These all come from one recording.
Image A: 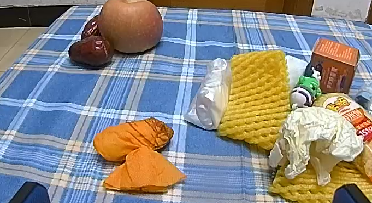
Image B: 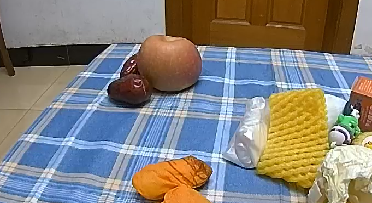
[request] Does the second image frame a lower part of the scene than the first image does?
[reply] no
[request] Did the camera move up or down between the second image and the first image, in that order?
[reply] down
